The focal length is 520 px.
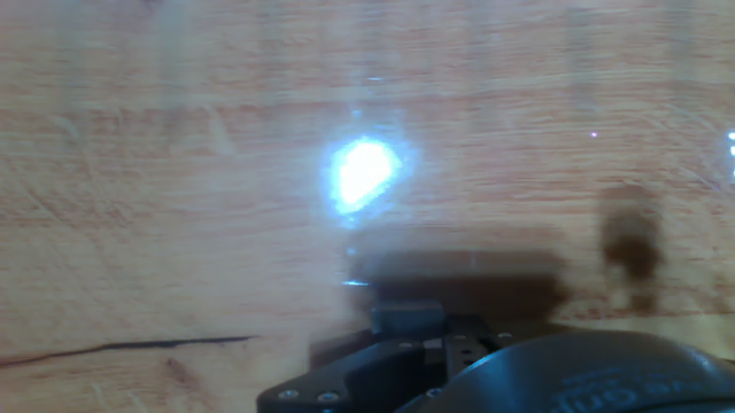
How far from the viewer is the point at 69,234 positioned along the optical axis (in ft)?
0.761

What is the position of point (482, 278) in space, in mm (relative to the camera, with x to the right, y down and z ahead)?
(48, 31, 231)

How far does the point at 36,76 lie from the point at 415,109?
0.171 meters

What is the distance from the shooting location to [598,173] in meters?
0.231

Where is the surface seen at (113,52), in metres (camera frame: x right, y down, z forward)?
(-0.117, -0.070, 0.234)

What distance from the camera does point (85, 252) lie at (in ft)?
0.760

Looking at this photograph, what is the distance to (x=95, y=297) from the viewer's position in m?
0.231

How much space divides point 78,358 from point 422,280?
0.156 m

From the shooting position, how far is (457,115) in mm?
232

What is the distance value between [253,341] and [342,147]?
0.095 meters

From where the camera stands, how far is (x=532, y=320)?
23.1cm

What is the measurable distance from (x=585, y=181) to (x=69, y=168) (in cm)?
23.0

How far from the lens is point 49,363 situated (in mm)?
231

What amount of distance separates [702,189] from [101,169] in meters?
0.267

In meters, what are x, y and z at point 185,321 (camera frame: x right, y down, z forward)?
(-0.084, 0.050, 0.231)

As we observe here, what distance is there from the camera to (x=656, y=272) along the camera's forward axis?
230 millimetres

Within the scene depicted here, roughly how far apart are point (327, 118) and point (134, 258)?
0.106m

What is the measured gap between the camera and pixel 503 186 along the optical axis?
23.2cm
